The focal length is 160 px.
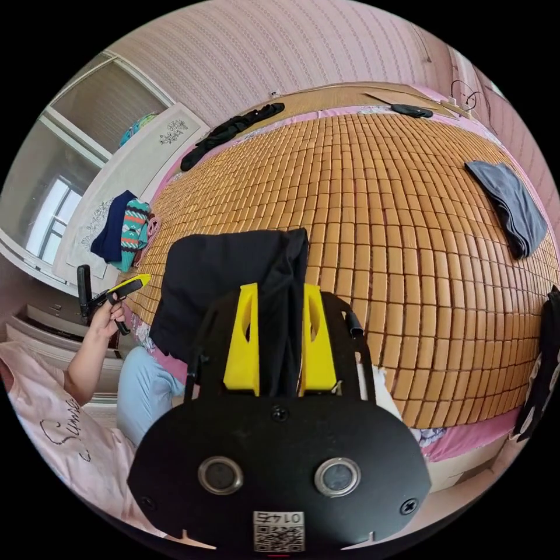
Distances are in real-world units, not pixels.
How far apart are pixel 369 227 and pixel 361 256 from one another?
62 mm

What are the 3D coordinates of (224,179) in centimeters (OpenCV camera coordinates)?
(-21.7, -40.2, 53.1)

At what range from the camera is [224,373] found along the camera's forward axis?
61 millimetres

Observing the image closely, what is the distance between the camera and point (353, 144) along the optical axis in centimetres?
33.0

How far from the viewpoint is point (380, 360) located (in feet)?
0.606

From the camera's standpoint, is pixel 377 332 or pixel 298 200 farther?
pixel 298 200

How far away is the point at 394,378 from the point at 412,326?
0.075 meters

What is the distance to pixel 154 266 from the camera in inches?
21.10

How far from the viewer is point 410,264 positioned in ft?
0.662

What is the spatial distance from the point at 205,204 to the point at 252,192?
8.56 inches

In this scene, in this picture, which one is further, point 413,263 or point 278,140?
point 278,140

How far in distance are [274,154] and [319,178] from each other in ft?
0.809

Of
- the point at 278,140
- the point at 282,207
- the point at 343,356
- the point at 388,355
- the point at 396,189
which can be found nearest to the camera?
the point at 343,356

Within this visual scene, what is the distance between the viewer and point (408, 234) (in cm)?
21.4

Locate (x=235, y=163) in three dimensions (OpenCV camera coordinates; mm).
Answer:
(-184, -497, 549)

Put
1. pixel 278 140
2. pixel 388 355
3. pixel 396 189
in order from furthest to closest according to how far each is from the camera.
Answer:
pixel 278 140, pixel 396 189, pixel 388 355

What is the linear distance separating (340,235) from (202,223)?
1.438ft

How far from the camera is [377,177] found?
10.77 inches

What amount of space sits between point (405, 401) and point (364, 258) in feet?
0.724

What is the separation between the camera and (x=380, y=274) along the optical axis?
0.717 ft

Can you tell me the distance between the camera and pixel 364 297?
220mm

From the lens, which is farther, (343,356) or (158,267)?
(158,267)

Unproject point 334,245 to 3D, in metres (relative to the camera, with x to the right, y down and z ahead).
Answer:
(0.091, -0.065, 0.261)
